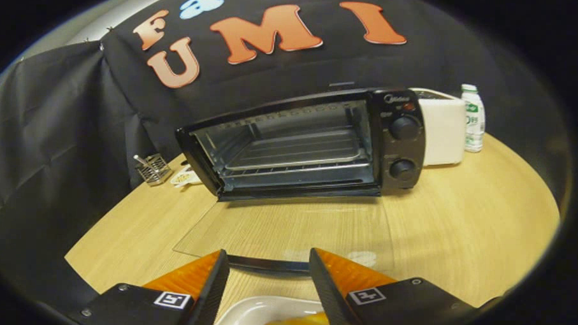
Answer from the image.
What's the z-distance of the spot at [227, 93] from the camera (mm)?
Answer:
804 millimetres
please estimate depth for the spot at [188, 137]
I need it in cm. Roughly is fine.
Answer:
30 centimetres
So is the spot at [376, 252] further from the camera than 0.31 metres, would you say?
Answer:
no
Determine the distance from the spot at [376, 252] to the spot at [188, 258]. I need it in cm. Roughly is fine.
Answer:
26 centimetres
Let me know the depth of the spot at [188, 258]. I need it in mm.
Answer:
252 millimetres
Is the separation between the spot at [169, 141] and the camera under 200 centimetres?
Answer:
yes
